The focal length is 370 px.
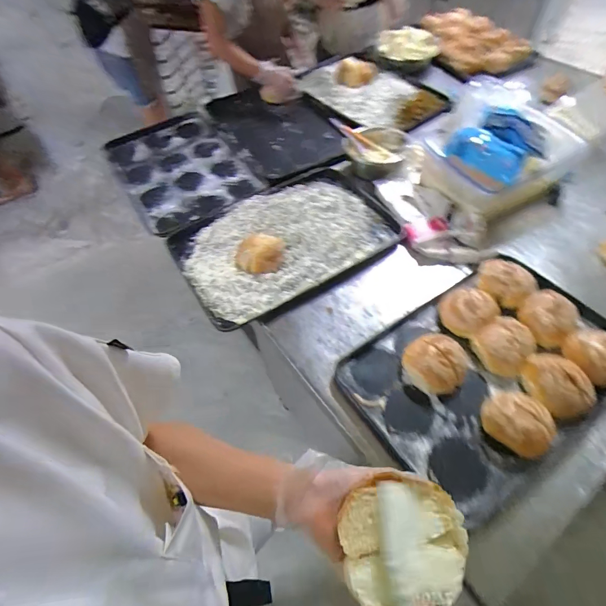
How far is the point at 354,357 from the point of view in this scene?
84.0 cm

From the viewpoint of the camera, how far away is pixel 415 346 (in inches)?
31.39

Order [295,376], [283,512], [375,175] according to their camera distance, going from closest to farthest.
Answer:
[283,512] → [375,175] → [295,376]

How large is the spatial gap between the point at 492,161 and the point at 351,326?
56.0cm

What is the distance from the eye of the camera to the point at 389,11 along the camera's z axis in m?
1.572

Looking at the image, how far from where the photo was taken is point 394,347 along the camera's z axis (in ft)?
2.797

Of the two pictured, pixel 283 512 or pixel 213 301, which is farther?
pixel 213 301

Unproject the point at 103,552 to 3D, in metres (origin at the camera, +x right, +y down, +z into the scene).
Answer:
(-0.129, 0.161, 0.236)

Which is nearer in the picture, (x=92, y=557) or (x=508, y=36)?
(x=92, y=557)

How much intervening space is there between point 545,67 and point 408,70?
62.8 centimetres

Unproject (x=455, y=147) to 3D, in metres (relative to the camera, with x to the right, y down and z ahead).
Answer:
(0.408, -0.416, 0.979)

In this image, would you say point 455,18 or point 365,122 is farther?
point 455,18

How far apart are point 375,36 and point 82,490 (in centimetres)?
199.1

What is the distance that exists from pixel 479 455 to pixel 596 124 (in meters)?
1.149

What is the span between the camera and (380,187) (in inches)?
43.27

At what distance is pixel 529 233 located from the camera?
1016 millimetres

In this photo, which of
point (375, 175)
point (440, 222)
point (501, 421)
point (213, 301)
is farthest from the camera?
point (375, 175)

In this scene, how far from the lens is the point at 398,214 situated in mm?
1036

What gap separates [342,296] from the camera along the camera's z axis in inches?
36.53

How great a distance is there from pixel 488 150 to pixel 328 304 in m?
0.586

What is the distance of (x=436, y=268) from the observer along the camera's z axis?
39.46 inches

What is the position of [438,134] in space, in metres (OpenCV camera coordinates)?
(0.399, -0.495, 1.077)

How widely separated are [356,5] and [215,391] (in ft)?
5.616
